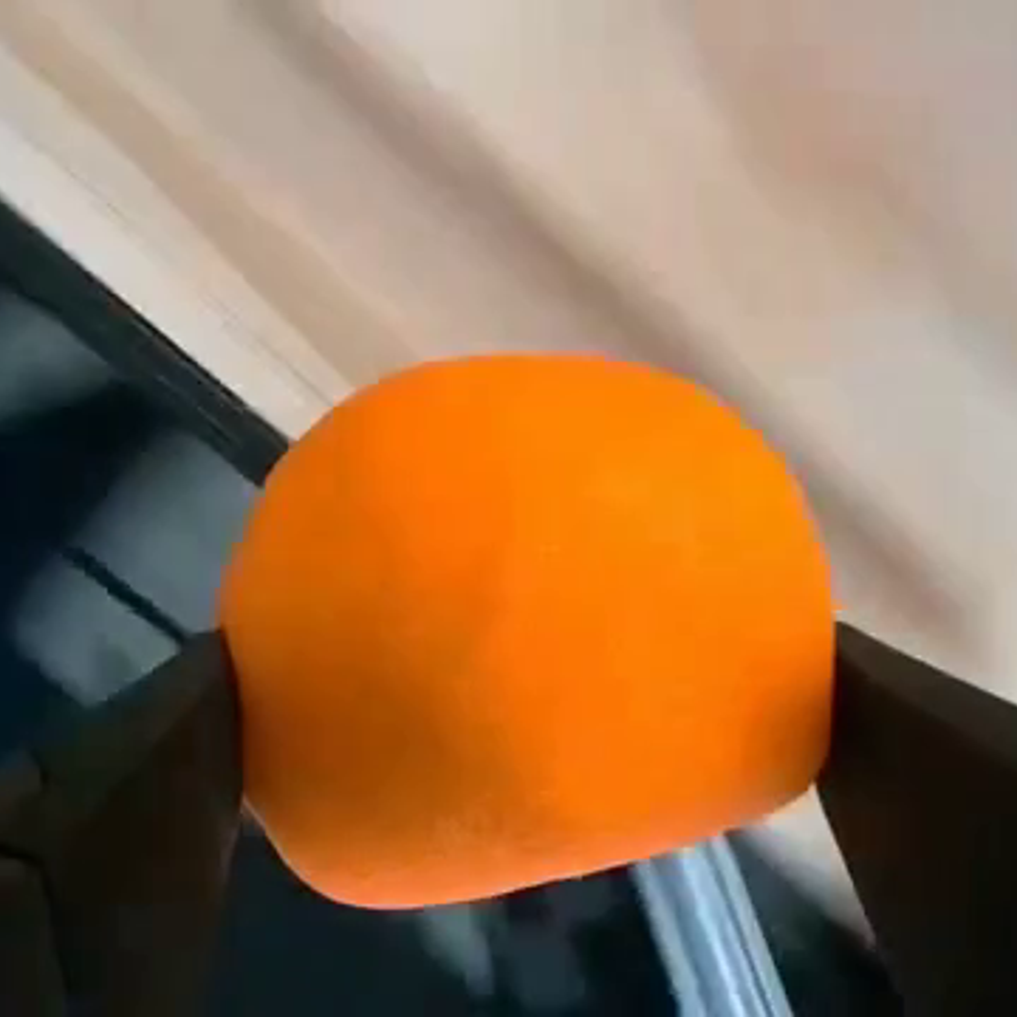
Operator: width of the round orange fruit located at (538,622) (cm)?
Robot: 6.2
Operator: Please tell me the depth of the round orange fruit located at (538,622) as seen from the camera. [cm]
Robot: 8.6
